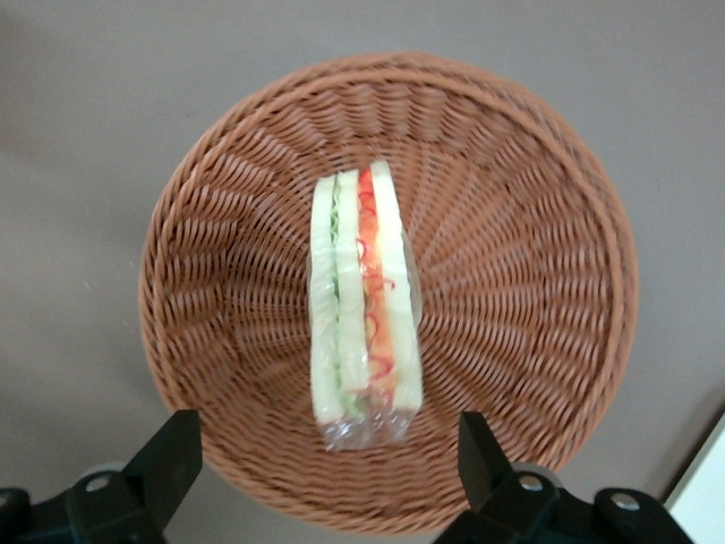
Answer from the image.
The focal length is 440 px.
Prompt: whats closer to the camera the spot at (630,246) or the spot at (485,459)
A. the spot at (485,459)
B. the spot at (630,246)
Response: A.

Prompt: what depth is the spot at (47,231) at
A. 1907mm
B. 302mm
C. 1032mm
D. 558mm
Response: B.

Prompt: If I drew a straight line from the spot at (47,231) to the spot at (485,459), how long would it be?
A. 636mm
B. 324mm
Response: B.

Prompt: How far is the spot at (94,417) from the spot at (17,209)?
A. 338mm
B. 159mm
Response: B.

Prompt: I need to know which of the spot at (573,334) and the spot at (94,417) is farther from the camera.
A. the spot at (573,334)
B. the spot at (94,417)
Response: B.

